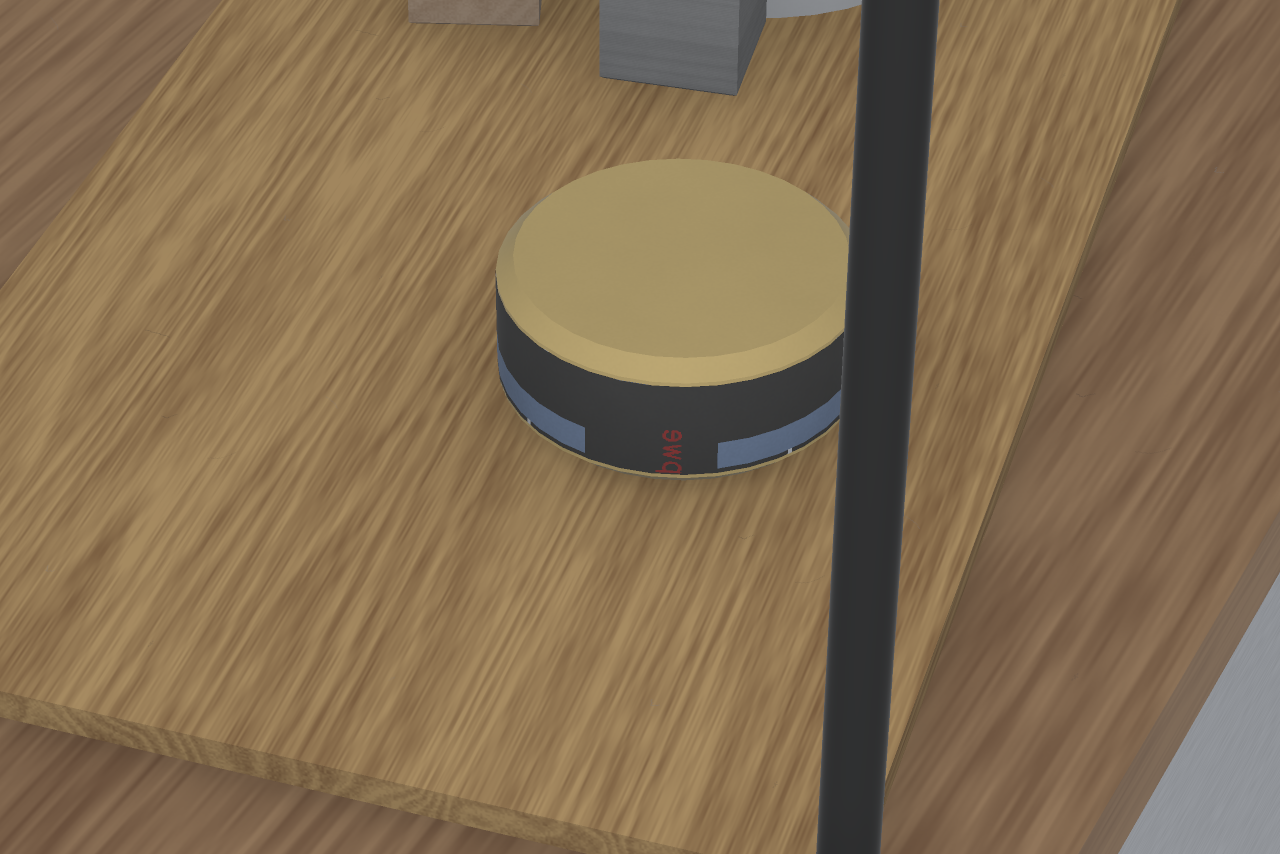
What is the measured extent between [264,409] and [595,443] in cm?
8.1

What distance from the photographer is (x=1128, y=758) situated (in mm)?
749

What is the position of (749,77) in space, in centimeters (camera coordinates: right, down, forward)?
(2.9, -9.2, 93.4)

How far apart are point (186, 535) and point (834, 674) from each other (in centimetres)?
18.5

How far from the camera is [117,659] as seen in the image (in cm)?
75.8

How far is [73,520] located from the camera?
2.601ft

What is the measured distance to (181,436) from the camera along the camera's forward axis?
816 millimetres

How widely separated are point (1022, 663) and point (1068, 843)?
54 mm

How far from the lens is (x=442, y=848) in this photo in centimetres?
72.6

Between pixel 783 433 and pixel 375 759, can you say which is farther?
pixel 783 433

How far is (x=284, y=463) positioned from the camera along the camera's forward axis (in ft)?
2.65

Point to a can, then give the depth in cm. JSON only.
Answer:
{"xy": [674, 318], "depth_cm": 79.4}

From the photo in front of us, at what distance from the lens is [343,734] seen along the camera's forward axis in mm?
740

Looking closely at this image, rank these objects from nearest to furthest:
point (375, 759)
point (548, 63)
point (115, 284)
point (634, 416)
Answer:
point (375, 759) < point (634, 416) < point (115, 284) < point (548, 63)

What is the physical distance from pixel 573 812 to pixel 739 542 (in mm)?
91

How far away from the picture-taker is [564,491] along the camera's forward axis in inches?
31.57

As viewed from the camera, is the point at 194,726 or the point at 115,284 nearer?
the point at 194,726

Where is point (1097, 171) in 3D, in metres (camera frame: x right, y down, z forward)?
(0.116, -0.065, 0.901)
